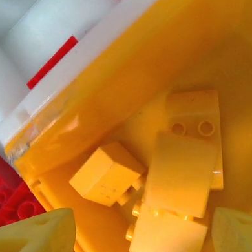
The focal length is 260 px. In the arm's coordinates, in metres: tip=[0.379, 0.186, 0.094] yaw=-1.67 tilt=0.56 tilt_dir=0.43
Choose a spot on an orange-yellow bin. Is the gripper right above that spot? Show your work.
Orange-yellow bin: at (239, 45)
Going straight down, the gripper lands at: (169, 191)
Gap right in the image ≈ 0.039 m
Gap up in the image ≈ 0.086 m
Image right, in the arm's axes = (cos(yaw), sin(yaw)) = (cos(-1.67), sin(-1.67)) = (-0.099, -0.995)
Image up, in the arm's axes = (-sin(yaw), cos(yaw)) = (0.995, -0.099)
Move = gap right × image right + gap up × image up = 0.039 × (-0.099, -0.995) + 0.086 × (0.995, -0.099) = (0.082, -0.047) m
New position = tip + move = (0.379, 0.186) + (0.082, -0.047) = (0.461, 0.139) m
Distance to move = √(0.082² + (-0.047)²) = 0.095 m
Lined up (within 0.02 m)? 0.095 ≥ 0.02, so no
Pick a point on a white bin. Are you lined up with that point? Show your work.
White bin: at (32, 25)
Going straight down, the gripper lands at: (169, 191)
Gap right in the image ≈ -0.116 m
Gap up in the image ≈ 0.117 m
Image right, in the arm's axes = (cos(yaw), sin(yaw)) = (cos(-1.67), sin(-1.67)) = (-0.099, -0.995)
Image up, in the arm's axes = (-sin(yaw), cos(yaw)) = (0.995, -0.099)
Move = gap right × image right + gap up × image up = -0.116 × (-0.099, -0.995) + 0.117 × (0.995, -0.099) = (0.128, 0.104) m
New position = tip + move = (0.379, 0.186) + (0.128, 0.104) = (0.507, 0.290) m
Distance to move = √(0.128² + 0.104²) = 0.165 m
Lined up (within 0.02 m)? 0.165 ≥ 0.02, so no
